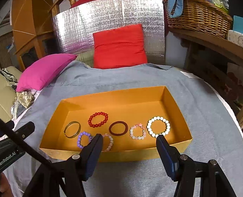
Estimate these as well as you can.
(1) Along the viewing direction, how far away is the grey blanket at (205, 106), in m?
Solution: 0.30
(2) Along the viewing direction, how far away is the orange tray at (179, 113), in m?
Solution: 0.23
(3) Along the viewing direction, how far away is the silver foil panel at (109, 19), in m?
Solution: 0.73
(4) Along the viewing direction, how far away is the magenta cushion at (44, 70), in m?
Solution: 0.48
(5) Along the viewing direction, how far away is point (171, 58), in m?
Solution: 0.91
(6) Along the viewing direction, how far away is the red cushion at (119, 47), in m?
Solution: 0.75
